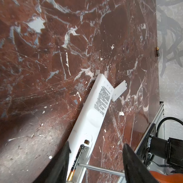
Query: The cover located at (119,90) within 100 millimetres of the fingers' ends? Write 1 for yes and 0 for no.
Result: 0
